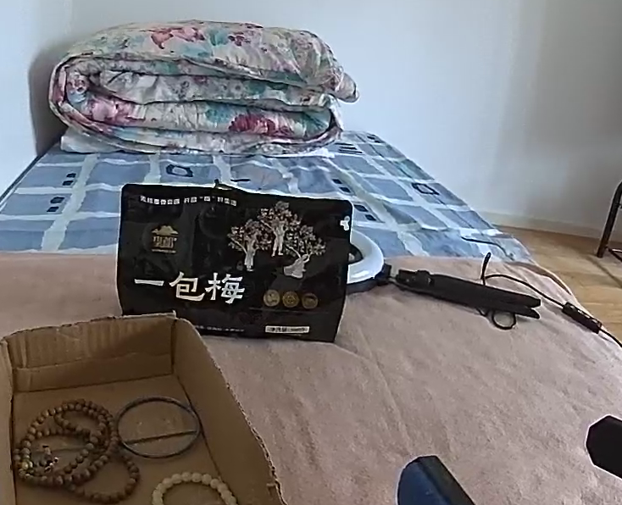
Estimate the distance from the camera to the spot at (361, 19). Measure in cm.
Answer: roughly 166 cm
I want the depth gap: how far behind the spot at (65, 70) is the spot at (457, 31) in cm?
Answer: roughly 72 cm
Could you figure out which of the spot at (168, 112) and the spot at (513, 88) is farther away?
Answer: the spot at (513, 88)
Taking 300 cm as the threshold, is the spot at (453, 65) beyond it from the camera? Reply YES or NO.
Answer: NO
